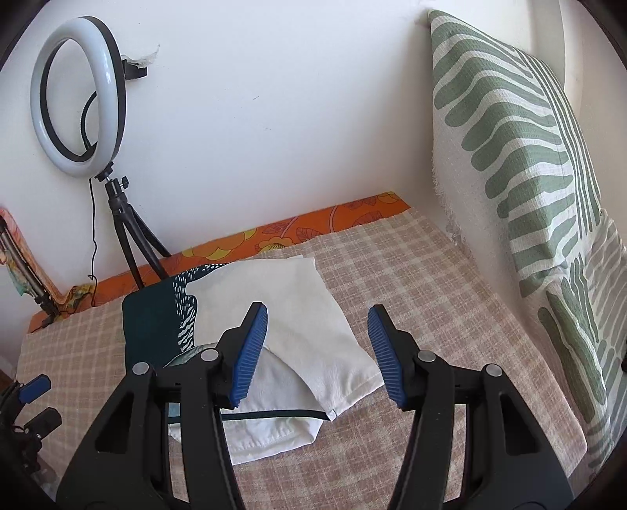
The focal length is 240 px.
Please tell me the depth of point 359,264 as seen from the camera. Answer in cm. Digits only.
35.2
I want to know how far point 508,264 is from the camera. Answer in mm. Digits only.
305
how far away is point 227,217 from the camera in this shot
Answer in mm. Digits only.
423
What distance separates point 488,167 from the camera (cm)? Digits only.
30.0
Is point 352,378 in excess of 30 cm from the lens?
no
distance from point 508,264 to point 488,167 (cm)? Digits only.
16.3
